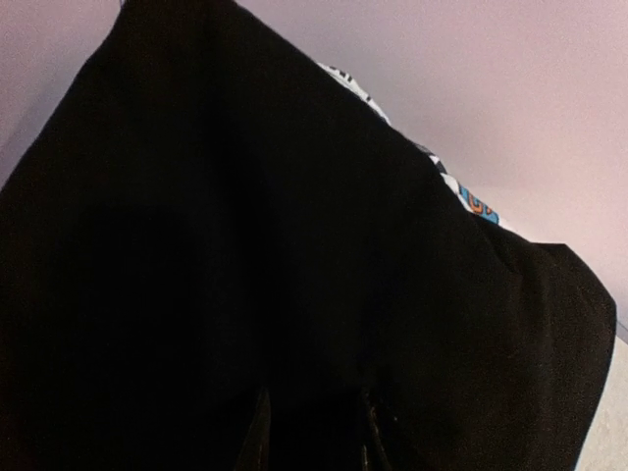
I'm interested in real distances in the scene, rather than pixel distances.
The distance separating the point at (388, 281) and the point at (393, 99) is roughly 0.138 m.
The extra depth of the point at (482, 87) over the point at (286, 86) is 0.059 m.
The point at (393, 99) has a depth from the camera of 0.201 m.
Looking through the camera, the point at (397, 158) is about 0.112 m away.
